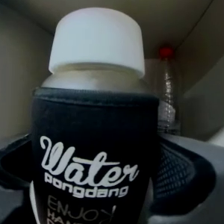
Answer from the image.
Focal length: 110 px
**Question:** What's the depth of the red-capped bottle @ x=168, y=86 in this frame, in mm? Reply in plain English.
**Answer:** The scene depth at the red-capped bottle @ x=168, y=86 is 266mm.

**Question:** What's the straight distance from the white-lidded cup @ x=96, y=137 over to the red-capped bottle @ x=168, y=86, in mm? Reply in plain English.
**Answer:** The segment joining the white-lidded cup @ x=96, y=137 and the red-capped bottle @ x=168, y=86 has a length of 255mm.

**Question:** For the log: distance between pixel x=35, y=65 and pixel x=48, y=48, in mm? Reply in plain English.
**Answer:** From pixel x=35, y=65 to pixel x=48, y=48 it is 44mm.

